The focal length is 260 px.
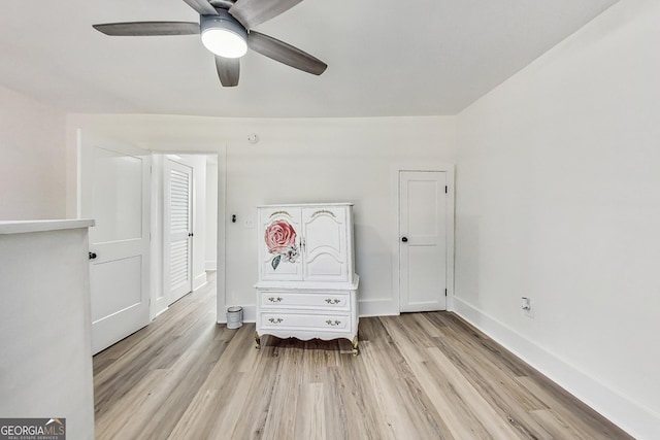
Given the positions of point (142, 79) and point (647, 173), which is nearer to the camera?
point (647, 173)

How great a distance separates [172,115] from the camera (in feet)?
9.57

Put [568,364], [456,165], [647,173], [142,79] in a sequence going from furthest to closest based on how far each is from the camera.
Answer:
[456,165] → [142,79] → [568,364] → [647,173]

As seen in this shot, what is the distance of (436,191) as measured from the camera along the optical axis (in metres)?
3.12

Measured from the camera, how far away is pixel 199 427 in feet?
4.98

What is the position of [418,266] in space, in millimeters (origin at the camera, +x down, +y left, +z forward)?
(559, -1063, 3139)

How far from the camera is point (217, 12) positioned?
120cm

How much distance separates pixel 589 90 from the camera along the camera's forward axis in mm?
1651

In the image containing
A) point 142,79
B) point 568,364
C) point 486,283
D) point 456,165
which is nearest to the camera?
point 568,364

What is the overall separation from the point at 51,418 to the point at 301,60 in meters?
1.85

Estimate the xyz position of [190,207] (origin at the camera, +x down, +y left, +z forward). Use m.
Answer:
(-0.18, 2.07, 3.86)

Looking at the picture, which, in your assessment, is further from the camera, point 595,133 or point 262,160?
point 262,160

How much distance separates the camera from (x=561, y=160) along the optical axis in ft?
6.05

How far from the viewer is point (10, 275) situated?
677mm

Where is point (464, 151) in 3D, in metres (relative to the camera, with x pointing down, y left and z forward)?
(-0.77, -1.53, 2.96)

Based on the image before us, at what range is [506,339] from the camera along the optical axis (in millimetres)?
2318

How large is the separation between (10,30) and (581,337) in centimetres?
412

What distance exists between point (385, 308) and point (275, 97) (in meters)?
2.59

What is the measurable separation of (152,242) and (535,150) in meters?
3.90

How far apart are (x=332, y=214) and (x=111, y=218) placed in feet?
6.79

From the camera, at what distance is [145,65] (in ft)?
6.49

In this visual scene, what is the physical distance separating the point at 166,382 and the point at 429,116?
3.59 metres

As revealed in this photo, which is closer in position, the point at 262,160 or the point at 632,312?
the point at 632,312
